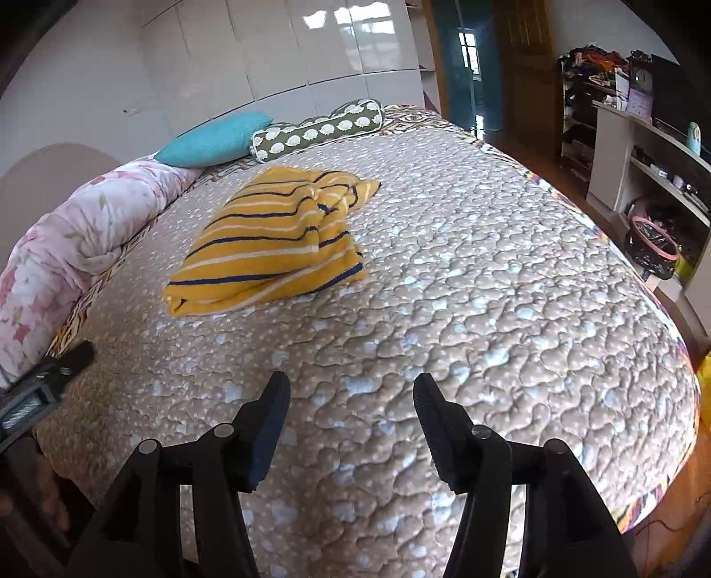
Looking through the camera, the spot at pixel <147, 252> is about 18.0 in away.
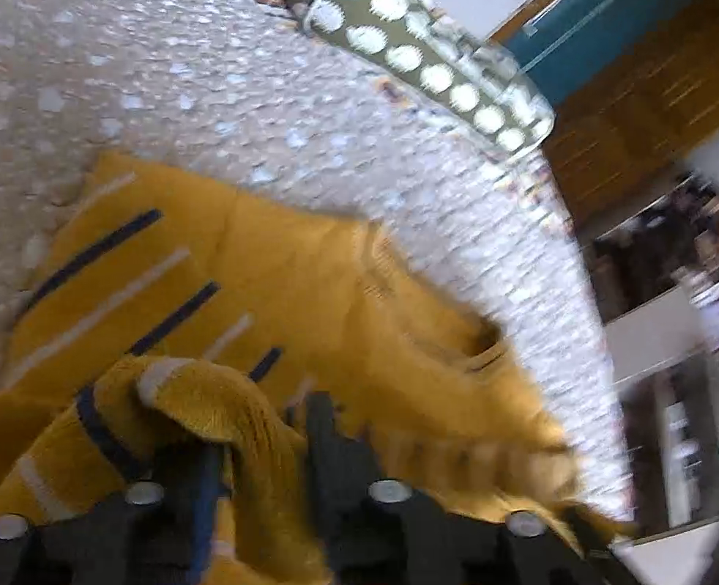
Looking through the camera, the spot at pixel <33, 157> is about 6.3 in away.
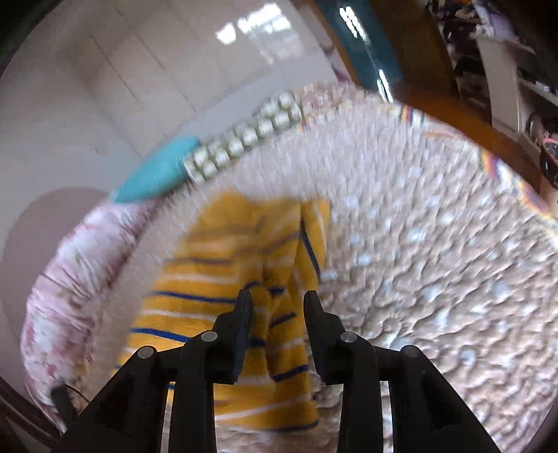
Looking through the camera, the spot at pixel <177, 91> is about 60.9 in away.
